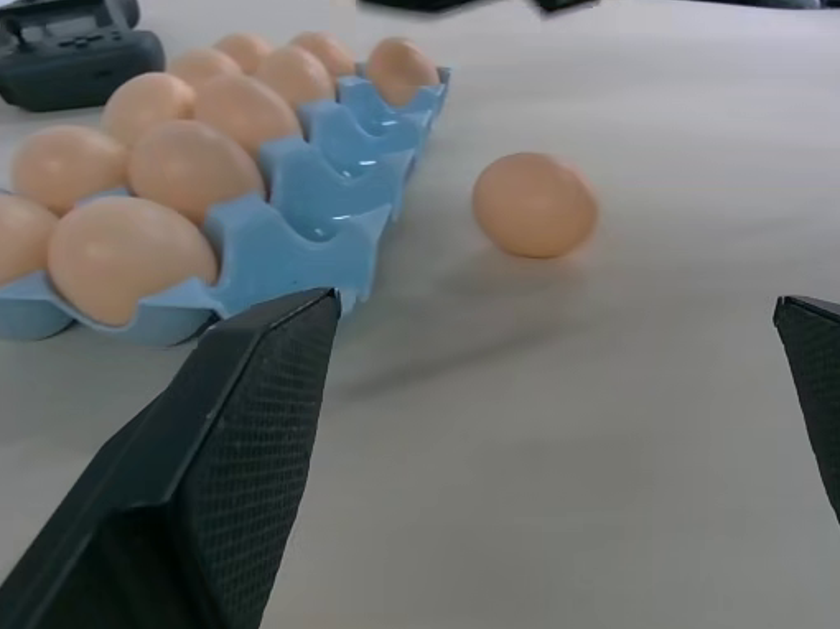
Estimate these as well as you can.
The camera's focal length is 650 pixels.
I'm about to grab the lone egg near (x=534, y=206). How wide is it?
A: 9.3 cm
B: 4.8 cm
B
